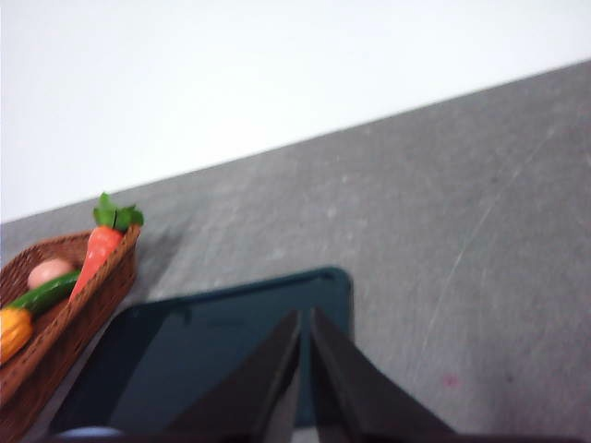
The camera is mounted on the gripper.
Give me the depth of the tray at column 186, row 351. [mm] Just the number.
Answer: 386
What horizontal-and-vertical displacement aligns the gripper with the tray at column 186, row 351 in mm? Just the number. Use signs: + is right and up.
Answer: [-108, -180]
